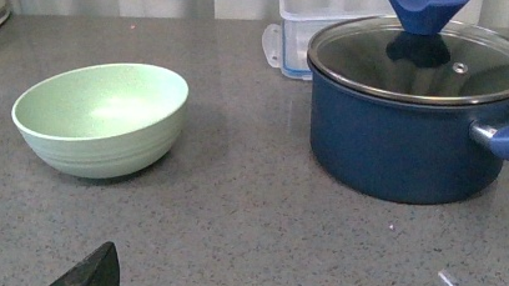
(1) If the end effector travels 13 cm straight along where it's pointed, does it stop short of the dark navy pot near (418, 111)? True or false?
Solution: True
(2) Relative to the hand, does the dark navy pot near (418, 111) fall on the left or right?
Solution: Right
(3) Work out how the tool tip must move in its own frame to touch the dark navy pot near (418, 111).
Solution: Right: 8.6 cm, down: 7.3 cm, forward: 21.3 cm
